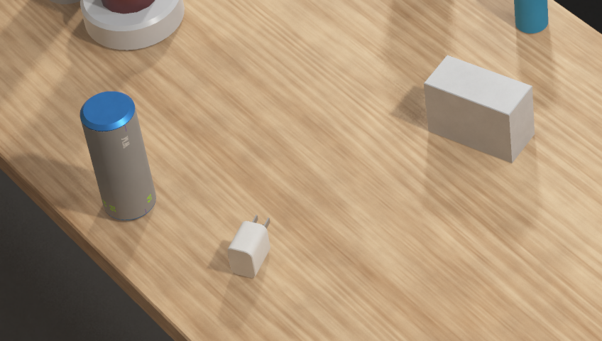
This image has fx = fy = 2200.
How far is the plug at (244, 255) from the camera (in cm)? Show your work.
Real size: about 5.3 cm
Opposite edges: (235, 273), (261, 224)
Size in pixels = sqrt((261 - 235)^2 + (273 - 224)^2) = 55 px
Distance = focal length * real size / size in pixels = 2200 * 5.3 / 55 = 212.0 cm
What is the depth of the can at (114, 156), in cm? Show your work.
Real size: about 5.2 cm
Opposite edges: (92, 162), (145, 149)
Size in pixels = sqrt((145 - 92)^2 + (162 - 149)^2) = 55 px
Distance = focal length * real size / size in pixels = 2200 * 5.2 / 55 = 208.0 cm
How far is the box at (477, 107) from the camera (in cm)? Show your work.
Real size: about 11.7 cm
Opposite edges: (424, 87), (534, 129)
Size in pixels = sqrt((534 - 424)^2 + (129 - 87)^2) = 118 px
Distance = focal length * real size / size in pixels = 2200 * 11.7 / 118 = 218.1 cm
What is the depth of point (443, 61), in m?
2.17
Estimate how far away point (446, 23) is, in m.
2.31
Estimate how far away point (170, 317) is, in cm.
207.8
